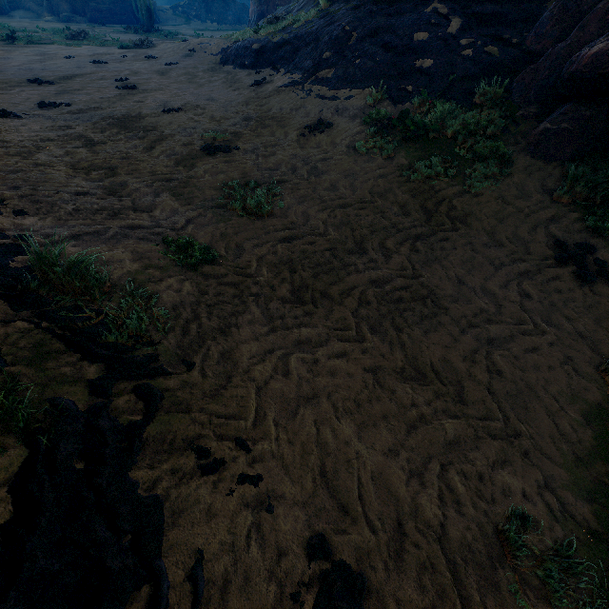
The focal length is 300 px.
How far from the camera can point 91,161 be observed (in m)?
5.59

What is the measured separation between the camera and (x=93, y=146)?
251 inches

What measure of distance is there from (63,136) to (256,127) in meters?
4.35

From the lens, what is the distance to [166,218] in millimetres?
4328

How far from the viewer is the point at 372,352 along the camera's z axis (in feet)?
9.32

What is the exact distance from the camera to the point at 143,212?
436 cm

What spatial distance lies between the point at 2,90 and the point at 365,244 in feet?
41.3

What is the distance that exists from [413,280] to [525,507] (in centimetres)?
239

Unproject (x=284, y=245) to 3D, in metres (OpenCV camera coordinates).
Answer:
(-0.26, -0.79, 4.12)

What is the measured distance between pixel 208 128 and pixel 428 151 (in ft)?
17.9

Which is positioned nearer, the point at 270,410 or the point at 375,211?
the point at 270,410

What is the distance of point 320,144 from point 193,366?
6.43 metres

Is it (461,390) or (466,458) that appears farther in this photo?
(461,390)

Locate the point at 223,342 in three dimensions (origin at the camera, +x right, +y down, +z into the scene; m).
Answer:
(-0.68, 0.31, 2.53)

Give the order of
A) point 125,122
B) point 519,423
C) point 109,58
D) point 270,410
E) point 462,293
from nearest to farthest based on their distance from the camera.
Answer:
1. point 270,410
2. point 519,423
3. point 462,293
4. point 125,122
5. point 109,58

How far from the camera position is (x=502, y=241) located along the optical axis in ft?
14.3

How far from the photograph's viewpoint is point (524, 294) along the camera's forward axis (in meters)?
3.66

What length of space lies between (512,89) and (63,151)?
30.3 ft

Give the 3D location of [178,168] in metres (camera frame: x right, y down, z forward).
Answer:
(-2.40, -2.58, 5.79)

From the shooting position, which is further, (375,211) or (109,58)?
(109,58)

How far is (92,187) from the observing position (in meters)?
4.73

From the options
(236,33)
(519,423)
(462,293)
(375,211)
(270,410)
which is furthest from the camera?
(236,33)

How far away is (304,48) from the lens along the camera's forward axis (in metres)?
11.3
